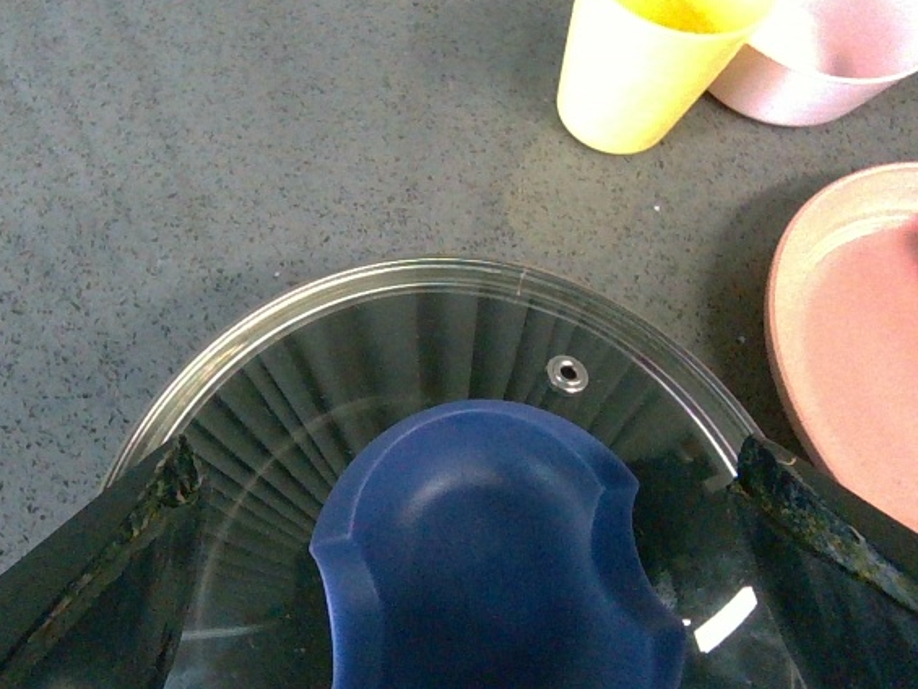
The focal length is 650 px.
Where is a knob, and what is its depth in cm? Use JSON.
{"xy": [496, 559], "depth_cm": 10.4}
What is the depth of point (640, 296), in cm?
28.2
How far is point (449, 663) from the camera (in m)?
0.096
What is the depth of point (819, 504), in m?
0.081
